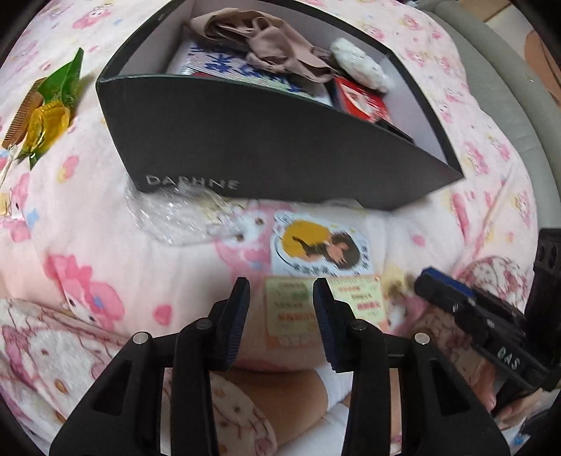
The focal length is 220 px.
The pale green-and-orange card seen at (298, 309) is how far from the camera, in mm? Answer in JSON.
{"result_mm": 145}
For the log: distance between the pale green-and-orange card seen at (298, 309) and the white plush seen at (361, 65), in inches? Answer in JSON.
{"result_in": 11.1}
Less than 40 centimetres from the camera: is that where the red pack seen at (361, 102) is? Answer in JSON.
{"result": true}
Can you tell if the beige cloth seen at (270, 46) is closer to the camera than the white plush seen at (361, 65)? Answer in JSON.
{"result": true}
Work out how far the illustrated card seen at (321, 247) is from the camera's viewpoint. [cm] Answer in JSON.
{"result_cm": 16.7}
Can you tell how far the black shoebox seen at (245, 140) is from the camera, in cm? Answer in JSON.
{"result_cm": 10.3}
